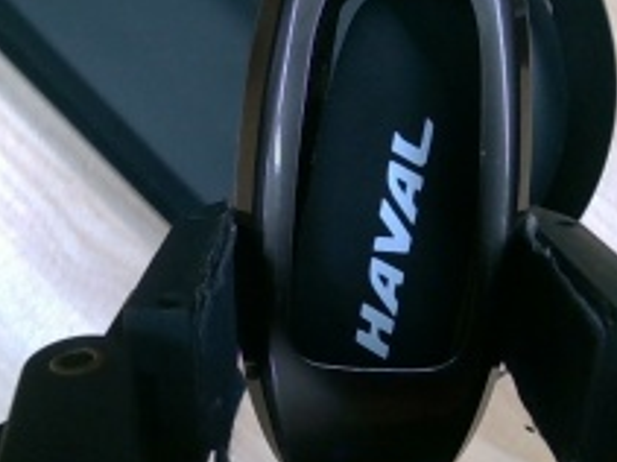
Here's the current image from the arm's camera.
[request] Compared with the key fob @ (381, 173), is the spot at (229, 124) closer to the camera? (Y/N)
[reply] N
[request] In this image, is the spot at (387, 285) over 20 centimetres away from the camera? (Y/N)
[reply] N
